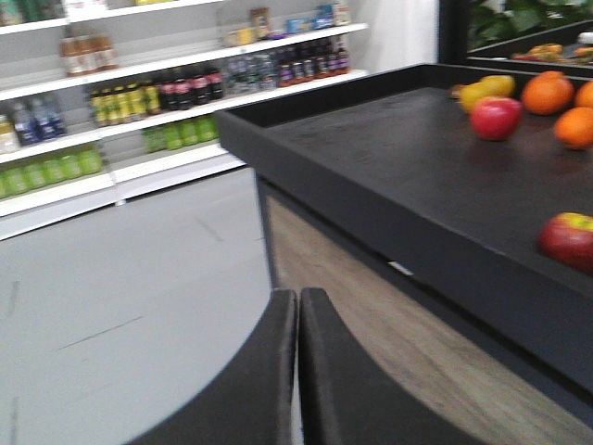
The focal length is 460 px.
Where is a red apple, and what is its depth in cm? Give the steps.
Position in the image: (495, 116)
Edges: (496, 96), (496, 140)
Size in pixels = 140 - 96 = 44 px
Real size ≈ 8.7 cm
Depth = focal length * real size / size in pixels = 460 * 8.7 / 44 = 91.0 cm
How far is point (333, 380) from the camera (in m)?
0.076
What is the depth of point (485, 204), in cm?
71.6
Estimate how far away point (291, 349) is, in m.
0.089
